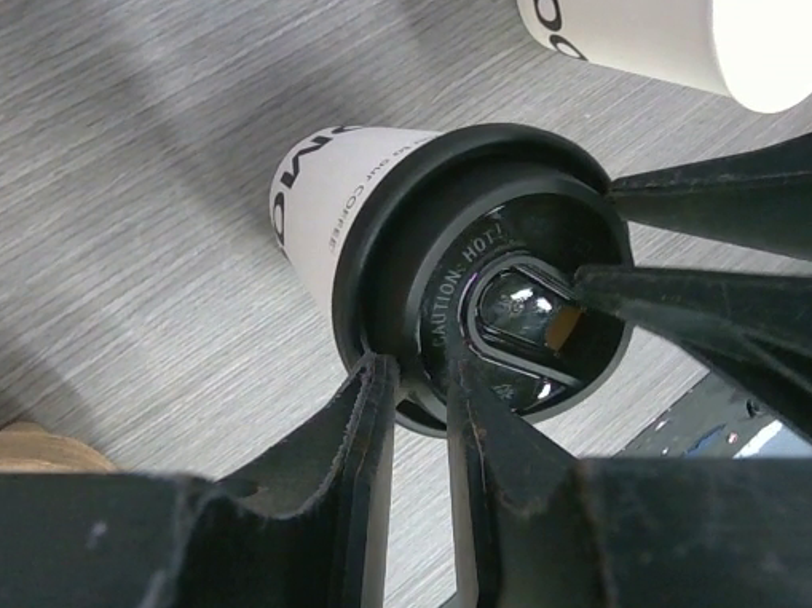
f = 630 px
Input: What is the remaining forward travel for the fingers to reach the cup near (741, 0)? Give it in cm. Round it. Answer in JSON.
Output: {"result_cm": 10}
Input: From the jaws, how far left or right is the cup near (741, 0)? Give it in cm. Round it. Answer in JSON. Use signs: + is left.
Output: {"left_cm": -9}
